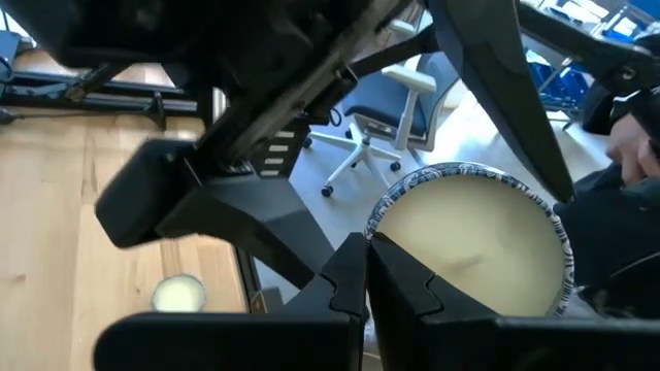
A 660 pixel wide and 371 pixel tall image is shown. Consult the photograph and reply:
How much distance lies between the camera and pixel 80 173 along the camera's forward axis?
1.613 ft

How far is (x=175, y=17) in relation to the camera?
0.09 metres

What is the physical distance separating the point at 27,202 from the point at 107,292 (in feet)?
0.56

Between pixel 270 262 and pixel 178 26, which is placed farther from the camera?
pixel 270 262

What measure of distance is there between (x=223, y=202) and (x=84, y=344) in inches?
14.84

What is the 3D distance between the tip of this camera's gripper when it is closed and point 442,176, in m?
0.03

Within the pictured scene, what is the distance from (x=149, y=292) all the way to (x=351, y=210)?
4.792 ft

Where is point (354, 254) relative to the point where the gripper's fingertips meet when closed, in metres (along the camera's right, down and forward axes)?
(-0.005, -0.002, -0.023)

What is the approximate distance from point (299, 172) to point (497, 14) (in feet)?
5.98

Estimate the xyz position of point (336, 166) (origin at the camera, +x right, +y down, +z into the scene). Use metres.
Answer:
(0.022, -0.138, 2.053)

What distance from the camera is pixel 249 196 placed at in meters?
0.13

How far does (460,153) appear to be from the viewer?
284.3 centimetres

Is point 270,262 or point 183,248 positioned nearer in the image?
point 270,262

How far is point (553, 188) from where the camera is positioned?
9.8cm

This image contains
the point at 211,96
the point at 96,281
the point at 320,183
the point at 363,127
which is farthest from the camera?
the point at 320,183

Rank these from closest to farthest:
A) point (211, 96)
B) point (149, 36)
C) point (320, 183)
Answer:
1. point (149, 36)
2. point (211, 96)
3. point (320, 183)

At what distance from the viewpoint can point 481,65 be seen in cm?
9.3

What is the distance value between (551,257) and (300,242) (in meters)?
0.08

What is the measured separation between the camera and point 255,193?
0.13 meters

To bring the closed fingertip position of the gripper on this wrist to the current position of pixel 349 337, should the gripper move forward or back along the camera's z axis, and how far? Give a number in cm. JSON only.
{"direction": "back", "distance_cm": 7.5}

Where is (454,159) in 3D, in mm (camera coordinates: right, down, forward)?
(988, -242, 2719)

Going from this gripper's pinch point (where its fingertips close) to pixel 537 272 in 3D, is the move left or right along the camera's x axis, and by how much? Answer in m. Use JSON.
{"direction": "right", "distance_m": 0.052}

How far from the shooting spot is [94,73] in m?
0.54

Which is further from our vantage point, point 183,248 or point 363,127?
point 363,127

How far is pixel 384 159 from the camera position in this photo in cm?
222.5

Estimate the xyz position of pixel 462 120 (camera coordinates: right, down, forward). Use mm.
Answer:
(1295, -689, 3331)

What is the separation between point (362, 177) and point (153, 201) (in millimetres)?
1975
